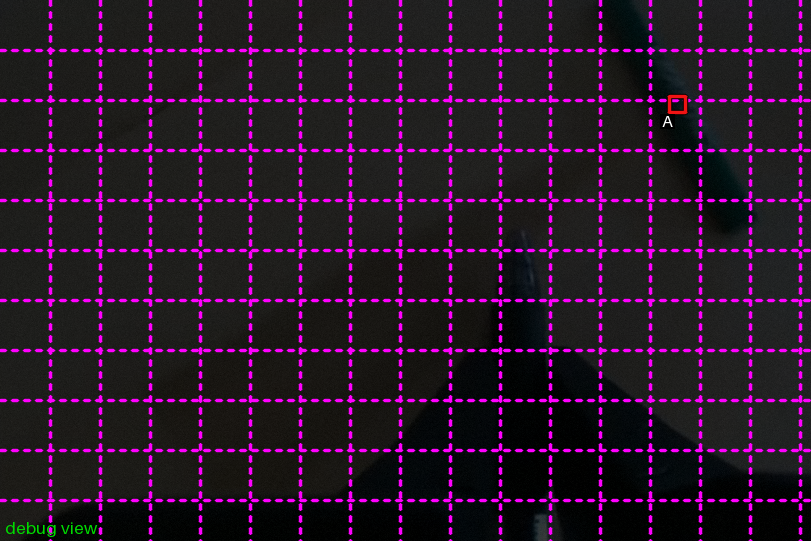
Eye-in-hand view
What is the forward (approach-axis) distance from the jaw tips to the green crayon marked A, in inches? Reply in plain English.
About 0.8 inches.
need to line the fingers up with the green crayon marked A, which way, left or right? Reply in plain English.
The answer is right.
